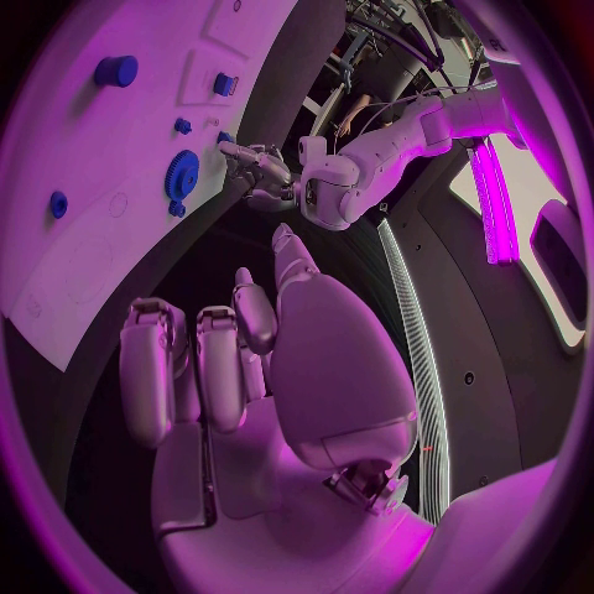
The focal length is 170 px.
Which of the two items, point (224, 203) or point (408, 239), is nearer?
point (224, 203)

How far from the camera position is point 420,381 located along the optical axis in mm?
1092

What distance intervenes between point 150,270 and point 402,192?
3495 millimetres

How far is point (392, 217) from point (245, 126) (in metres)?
3.02

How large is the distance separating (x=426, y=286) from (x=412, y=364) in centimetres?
69.7

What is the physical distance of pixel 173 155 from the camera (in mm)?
148

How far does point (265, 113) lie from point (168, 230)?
309 millimetres

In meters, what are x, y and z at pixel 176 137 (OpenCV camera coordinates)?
(-0.139, -0.153, 0.135)

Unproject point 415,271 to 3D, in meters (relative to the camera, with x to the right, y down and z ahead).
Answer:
(1.452, -0.239, 1.645)

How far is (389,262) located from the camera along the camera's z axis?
215.6cm

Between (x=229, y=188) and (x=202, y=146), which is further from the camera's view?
(x=229, y=188)

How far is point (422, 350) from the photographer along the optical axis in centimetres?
120.1

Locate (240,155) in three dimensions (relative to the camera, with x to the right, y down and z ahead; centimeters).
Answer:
(-8.2, -17.9, 21.9)

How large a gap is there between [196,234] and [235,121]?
217mm

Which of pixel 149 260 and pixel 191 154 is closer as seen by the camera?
pixel 191 154

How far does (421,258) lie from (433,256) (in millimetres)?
179

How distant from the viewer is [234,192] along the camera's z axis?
17.07 inches

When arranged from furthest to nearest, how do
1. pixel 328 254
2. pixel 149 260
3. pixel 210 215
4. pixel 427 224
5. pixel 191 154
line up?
1. pixel 427 224
2. pixel 328 254
3. pixel 210 215
4. pixel 149 260
5. pixel 191 154

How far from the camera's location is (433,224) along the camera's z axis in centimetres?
158.2

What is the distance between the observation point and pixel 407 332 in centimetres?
143.9

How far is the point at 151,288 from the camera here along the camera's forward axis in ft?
0.79

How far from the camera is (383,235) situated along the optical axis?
2.57 m

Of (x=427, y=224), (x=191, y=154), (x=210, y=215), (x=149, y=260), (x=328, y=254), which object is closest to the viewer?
(x=191, y=154)
